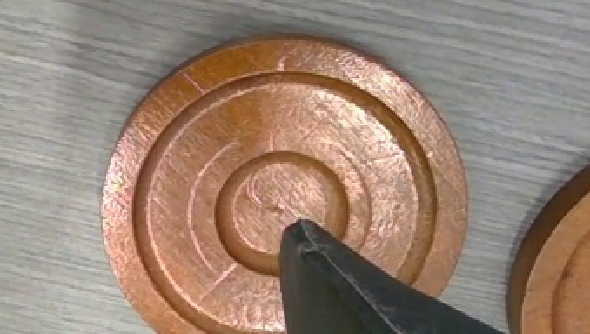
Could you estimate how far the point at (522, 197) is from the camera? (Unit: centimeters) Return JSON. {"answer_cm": 25.0}
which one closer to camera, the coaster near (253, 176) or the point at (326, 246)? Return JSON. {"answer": "point at (326, 246)"}
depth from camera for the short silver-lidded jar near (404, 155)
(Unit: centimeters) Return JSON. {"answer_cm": null}
